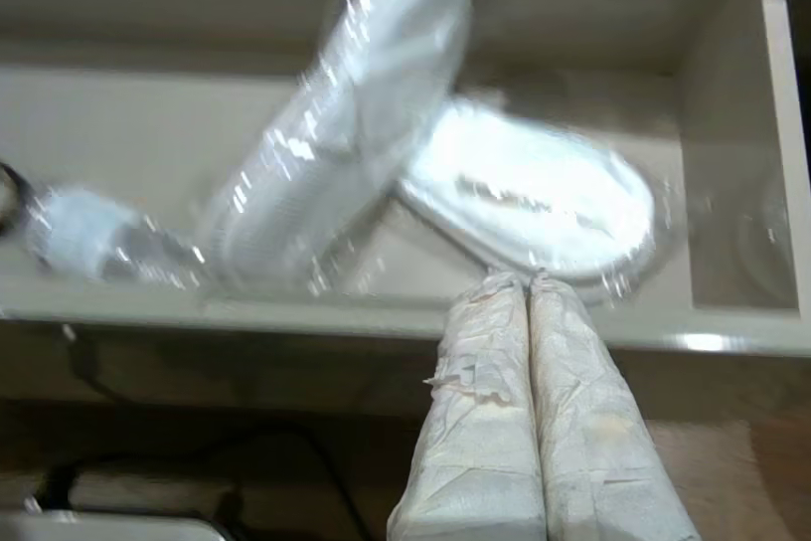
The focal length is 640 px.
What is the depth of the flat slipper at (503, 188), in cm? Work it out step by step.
Real size ≈ 19.4 cm
Edges: (415, 156), (655, 245)
Size in pixels = √((655 − 415)² + (245 − 156)²) = 256 px
Depth = focal length × real size ÷ size in pixels = 640 × 19.4 ÷ 256 = 48.5 cm
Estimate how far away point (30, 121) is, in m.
0.52
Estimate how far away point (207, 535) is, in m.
0.58
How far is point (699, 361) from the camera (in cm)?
30.0
